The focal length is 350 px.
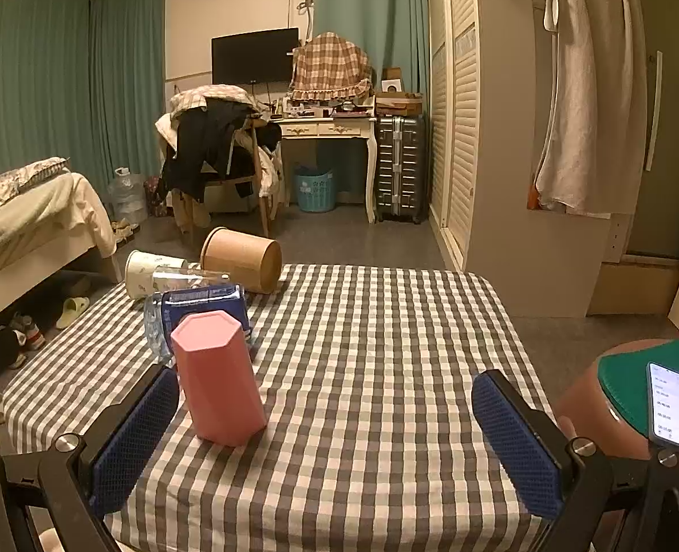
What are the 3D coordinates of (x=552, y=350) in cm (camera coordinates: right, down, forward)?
(78.4, 27.6, 111.2)

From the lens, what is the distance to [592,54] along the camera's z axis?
763 millimetres

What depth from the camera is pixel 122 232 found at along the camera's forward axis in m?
2.143

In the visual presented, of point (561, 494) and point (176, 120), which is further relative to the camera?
point (176, 120)

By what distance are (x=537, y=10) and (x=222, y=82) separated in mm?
2388

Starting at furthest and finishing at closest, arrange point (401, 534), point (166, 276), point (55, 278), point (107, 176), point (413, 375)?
point (107, 176) > point (55, 278) > point (166, 276) > point (413, 375) > point (401, 534)

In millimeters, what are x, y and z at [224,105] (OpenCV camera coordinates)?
(-556, -834, 1517)

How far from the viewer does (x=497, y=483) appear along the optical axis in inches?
8.26

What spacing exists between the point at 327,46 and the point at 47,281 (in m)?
2.432

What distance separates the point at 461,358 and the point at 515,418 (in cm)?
28.0

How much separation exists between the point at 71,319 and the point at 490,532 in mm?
1676

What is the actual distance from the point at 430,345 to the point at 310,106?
232.8cm

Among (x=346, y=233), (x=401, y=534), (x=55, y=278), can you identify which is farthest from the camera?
(x=346, y=233)

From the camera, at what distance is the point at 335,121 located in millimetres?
2138

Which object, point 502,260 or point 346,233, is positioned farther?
point 346,233

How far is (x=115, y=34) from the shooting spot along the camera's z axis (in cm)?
235.6

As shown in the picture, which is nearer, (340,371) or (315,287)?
(340,371)

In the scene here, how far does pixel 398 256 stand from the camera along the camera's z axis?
6.212 ft

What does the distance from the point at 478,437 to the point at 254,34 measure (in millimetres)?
2919

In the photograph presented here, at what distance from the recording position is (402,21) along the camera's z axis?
209.3 cm

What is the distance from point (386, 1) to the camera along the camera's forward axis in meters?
2.022

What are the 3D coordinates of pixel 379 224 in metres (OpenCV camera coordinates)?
(0.268, -0.346, 2.346)

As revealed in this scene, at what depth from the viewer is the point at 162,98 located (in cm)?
264.5
